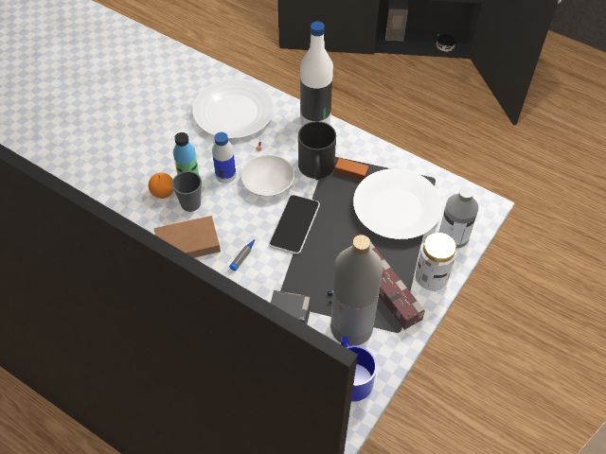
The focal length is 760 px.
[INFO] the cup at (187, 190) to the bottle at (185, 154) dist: 0.3 ft
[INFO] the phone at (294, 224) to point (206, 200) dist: 0.7 ft
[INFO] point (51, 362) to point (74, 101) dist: 2.2 ft
